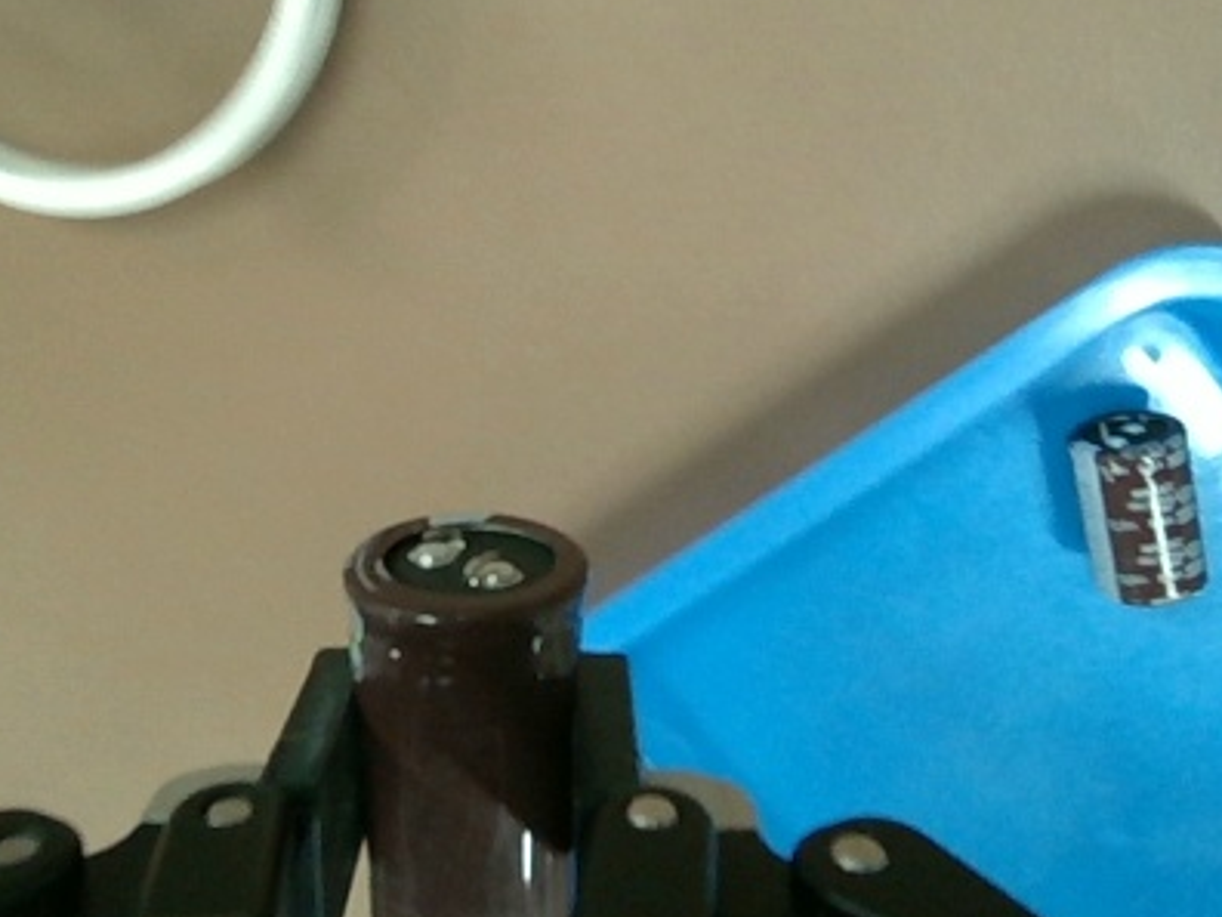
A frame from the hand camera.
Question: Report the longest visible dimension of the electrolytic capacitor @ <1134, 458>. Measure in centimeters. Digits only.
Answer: 5.2

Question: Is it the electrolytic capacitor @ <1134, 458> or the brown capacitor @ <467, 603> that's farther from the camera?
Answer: electrolytic capacitor

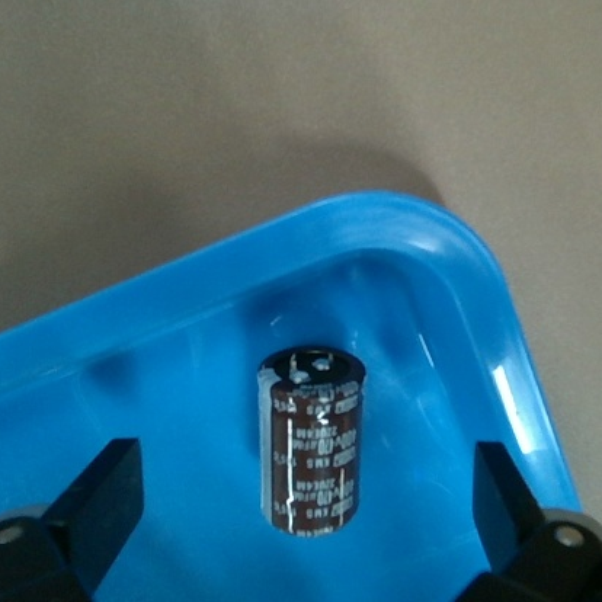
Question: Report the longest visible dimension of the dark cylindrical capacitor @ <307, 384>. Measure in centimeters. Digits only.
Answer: 5.2

